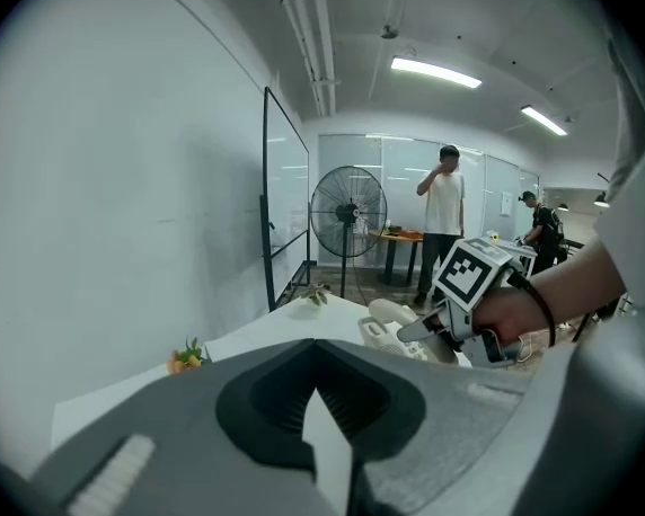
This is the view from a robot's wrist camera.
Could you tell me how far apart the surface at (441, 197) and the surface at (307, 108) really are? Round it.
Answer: Roughly 2.6 meters
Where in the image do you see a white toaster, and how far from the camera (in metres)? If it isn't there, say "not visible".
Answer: not visible
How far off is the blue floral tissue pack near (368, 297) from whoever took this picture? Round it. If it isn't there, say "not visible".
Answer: not visible
